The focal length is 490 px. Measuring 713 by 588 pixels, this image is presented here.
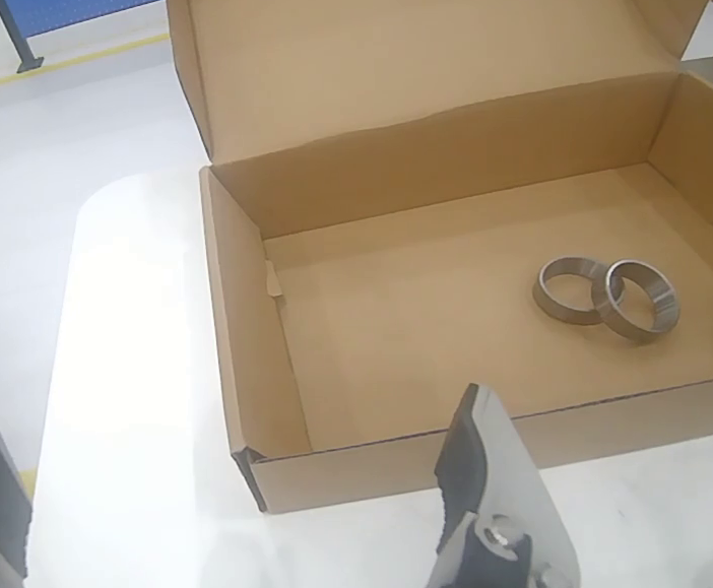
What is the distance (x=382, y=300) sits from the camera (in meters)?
0.33

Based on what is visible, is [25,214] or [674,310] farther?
[25,214]

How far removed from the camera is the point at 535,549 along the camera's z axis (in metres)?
0.09

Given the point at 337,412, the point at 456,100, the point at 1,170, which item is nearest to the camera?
the point at 337,412

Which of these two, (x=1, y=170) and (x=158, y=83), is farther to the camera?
(x=158, y=83)

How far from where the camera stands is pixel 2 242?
1476 mm

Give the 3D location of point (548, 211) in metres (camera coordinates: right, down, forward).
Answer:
(0.127, -0.054, 0.383)

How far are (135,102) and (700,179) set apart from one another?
2.25m

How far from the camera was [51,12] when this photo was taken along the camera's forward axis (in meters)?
2.36

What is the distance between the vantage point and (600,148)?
39.9cm

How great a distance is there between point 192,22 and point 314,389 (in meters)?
0.29

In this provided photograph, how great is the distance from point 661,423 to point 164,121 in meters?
2.11

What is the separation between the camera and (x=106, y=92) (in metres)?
2.20

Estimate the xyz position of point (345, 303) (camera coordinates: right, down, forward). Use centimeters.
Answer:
(-0.7, 0.6, 32.5)

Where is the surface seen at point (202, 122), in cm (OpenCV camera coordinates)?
(-9.7, -11.1, 31.5)

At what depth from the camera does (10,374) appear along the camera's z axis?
110.6 cm

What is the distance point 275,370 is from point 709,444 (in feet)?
0.70

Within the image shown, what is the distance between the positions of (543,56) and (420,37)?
0.08m

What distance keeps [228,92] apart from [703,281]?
32.0 cm

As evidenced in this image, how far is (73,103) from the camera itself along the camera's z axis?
7.063 feet

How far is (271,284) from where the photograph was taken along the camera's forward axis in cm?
31.7

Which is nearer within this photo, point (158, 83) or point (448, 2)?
point (448, 2)

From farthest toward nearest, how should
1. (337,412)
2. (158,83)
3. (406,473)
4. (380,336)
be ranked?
(158,83) > (380,336) > (337,412) > (406,473)
